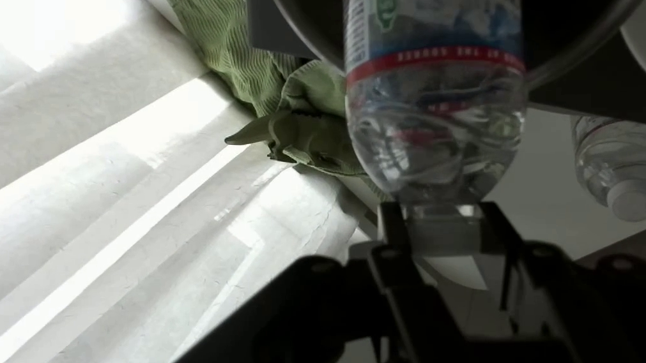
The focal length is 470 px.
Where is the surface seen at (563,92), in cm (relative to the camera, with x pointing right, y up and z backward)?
(13.2, 4.9, -24.8)

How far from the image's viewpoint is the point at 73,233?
0.390 metres

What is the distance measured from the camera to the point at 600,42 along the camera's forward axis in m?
0.164

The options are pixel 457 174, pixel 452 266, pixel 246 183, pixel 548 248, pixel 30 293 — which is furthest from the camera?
pixel 452 266

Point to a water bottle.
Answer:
(434, 88)

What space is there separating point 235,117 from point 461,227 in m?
0.449

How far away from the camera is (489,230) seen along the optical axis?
148mm

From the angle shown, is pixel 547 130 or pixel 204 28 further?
pixel 204 28

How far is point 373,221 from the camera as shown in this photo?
62.4 cm

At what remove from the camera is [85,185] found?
411 mm

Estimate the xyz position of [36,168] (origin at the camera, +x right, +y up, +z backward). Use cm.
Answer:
(-22.8, 1.0, -39.1)

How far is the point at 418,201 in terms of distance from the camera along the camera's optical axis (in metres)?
0.157

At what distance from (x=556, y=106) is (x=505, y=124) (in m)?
0.133

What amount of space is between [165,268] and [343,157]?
0.676 feet

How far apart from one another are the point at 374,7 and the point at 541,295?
100 millimetres

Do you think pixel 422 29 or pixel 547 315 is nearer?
pixel 547 315

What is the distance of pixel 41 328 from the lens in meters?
0.349

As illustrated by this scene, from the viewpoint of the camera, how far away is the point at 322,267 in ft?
0.390
